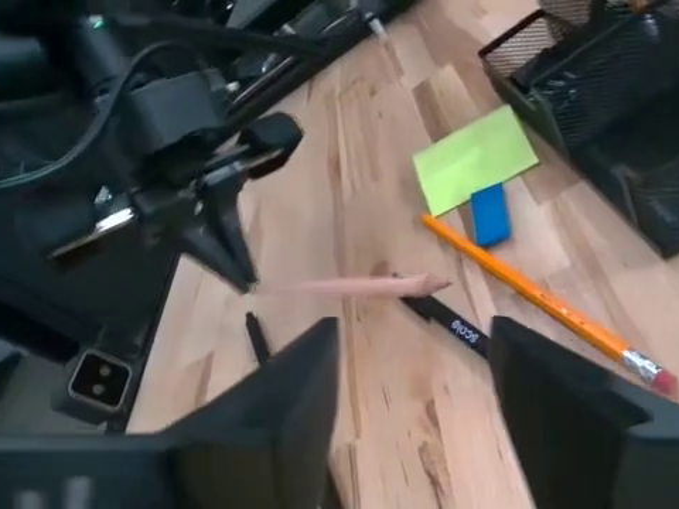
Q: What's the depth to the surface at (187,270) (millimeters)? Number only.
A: 501
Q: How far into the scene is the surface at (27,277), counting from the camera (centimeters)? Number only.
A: 201.1
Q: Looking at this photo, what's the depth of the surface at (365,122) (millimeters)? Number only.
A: 462
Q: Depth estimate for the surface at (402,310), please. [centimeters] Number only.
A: 27.3
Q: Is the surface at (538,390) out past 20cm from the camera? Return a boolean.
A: False
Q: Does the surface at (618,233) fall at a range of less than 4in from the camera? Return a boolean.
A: False
